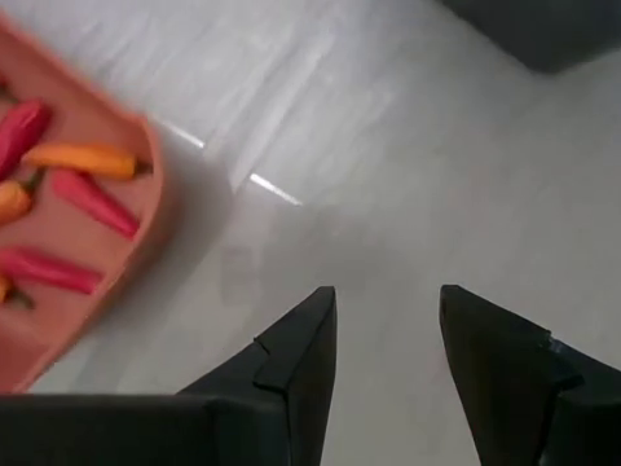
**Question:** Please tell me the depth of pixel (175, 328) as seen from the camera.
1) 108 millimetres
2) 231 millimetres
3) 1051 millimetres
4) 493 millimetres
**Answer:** 2

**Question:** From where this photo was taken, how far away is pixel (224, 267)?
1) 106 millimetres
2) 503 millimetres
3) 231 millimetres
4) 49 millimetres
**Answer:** 3

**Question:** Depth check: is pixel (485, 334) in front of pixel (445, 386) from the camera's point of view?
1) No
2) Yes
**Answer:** 2

